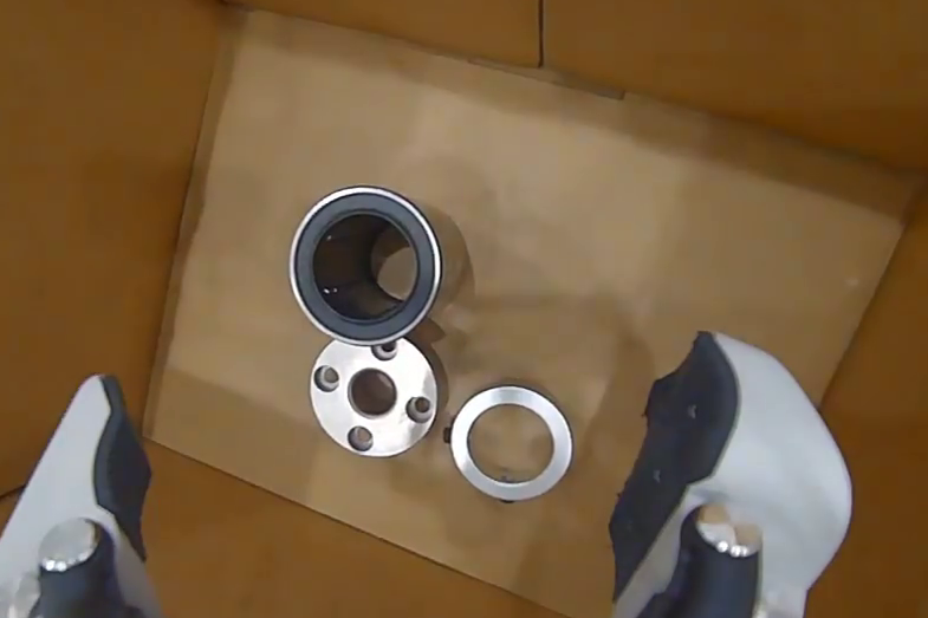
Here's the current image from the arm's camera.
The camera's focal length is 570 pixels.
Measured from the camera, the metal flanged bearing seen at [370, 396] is 9.7 in away.
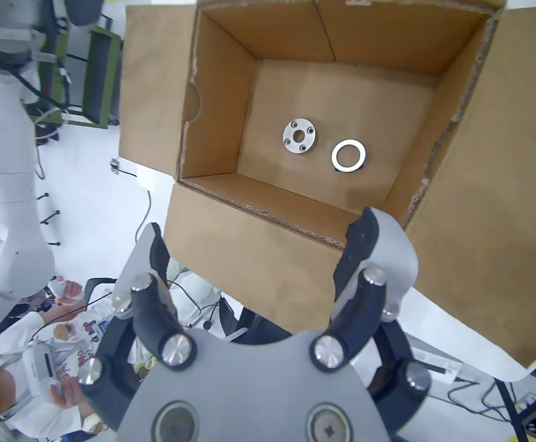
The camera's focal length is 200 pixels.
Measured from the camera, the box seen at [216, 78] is 12.2 in away.
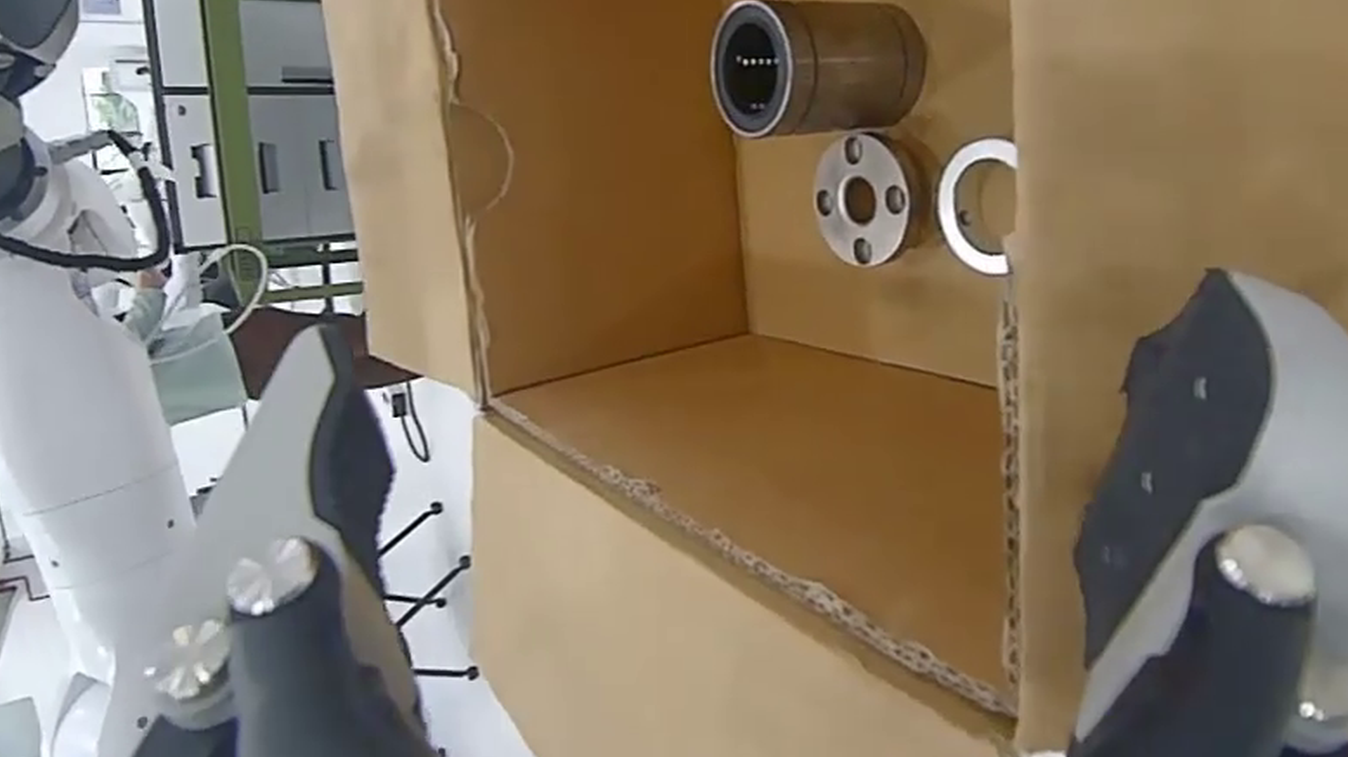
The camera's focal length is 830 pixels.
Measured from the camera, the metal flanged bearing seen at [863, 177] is 13.8 in away.
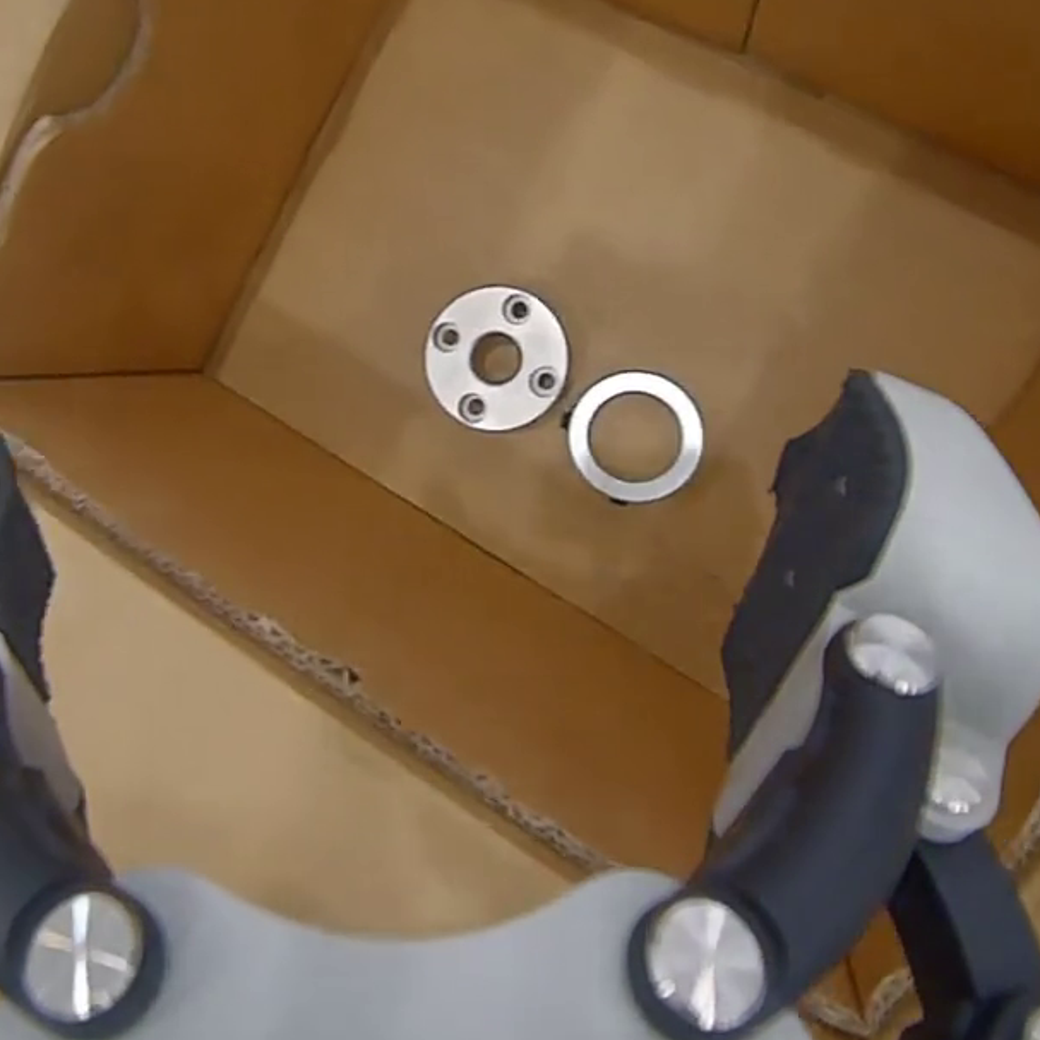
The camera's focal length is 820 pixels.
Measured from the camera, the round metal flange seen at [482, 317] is 12.5 in away.
